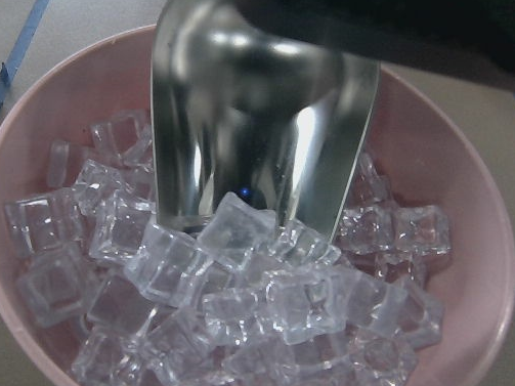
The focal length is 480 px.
How wide do my fingers need to spread to hold the ice @ 45,221?
[A] 0.030 meters
[B] 0.061 meters

A

